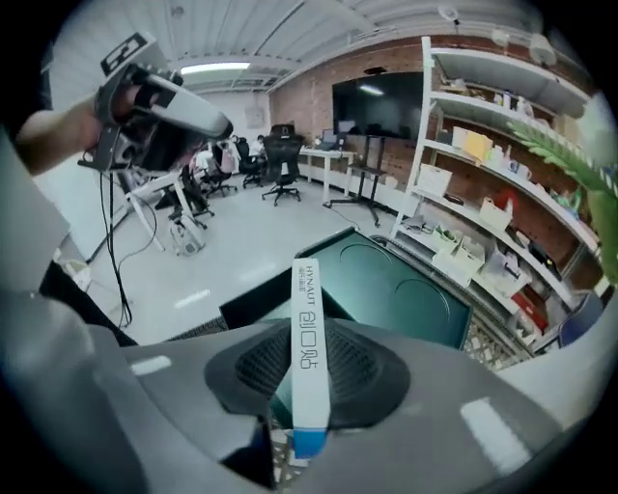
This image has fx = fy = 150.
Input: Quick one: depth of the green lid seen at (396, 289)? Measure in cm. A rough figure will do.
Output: ~17 cm
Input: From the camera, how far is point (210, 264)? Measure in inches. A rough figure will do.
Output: ~47 in
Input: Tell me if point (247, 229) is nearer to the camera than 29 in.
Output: no
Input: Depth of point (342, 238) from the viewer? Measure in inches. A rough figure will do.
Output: ~10 in
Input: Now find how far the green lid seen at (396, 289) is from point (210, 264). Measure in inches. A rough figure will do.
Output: ~57 in
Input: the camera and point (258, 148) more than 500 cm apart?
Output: no
